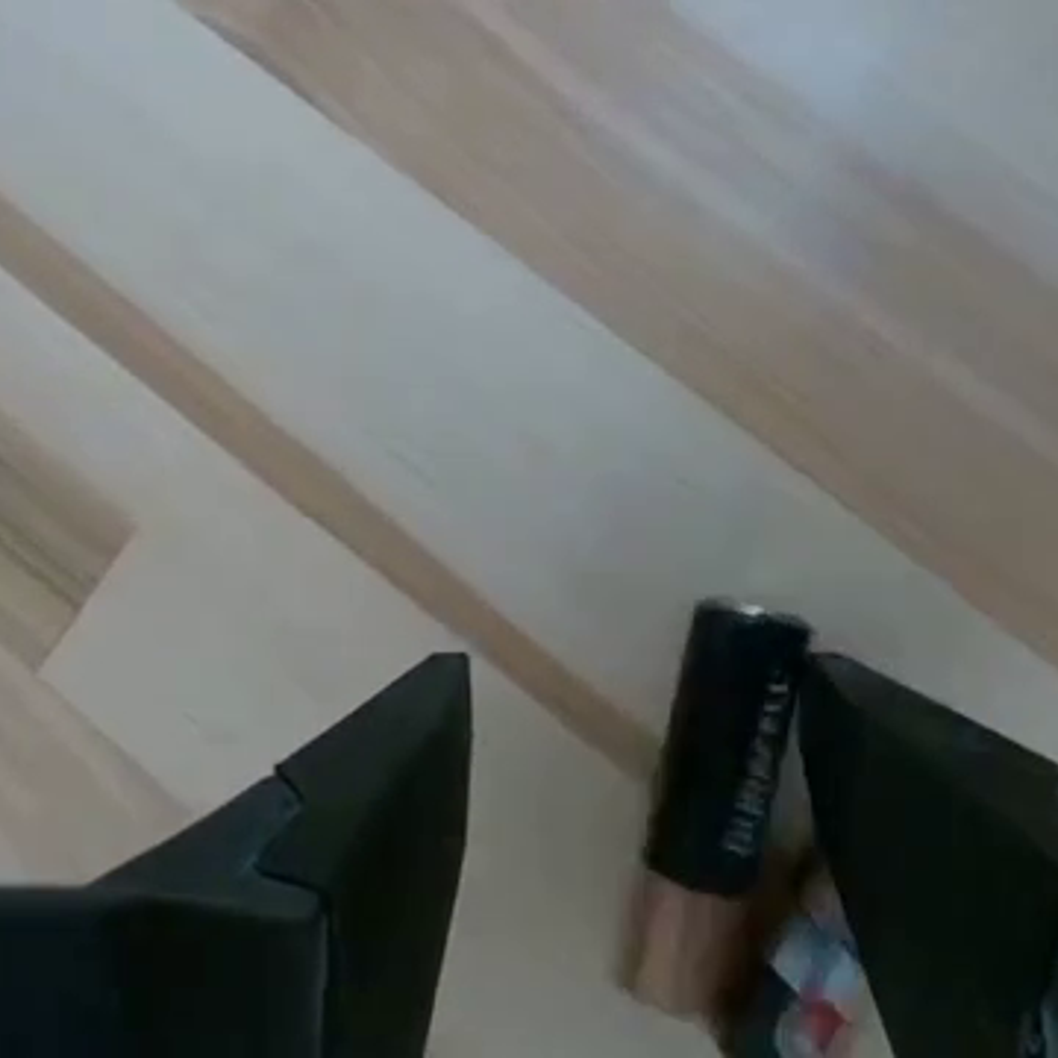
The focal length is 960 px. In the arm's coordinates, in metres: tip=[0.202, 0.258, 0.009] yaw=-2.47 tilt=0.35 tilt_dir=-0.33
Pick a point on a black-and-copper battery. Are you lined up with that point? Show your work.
Black-and-copper battery: pixel (718, 780)
Where the gripper would land: (650, 660)
Error right in the image ≈ 0.009 m
Error up in the image ≈ -0.011 m
Image right, in the arm's axes = (cos(yaw), sin(yaw)) = (cos(-2.47), sin(-2.47)) = (-0.783, -0.622)
Image up, in the arm's axes = (-sin(yaw), cos(yaw)) = (0.622, -0.783)
Move = error right * image right + error up * image up = 0.009 * (-0.783, -0.622) + (-0.011) * (0.622, -0.783) = (-0.014, 0.003) m
Target = tip + move = (0.202, 0.258) + (-0.014, 0.003) = (0.188, 0.261) m
Length of the move = sqrt((-0.014)^2 + 0.003^2) = 0.014 m
Lined up (within 0.02 m)? 0.014 < 0.02, so yes
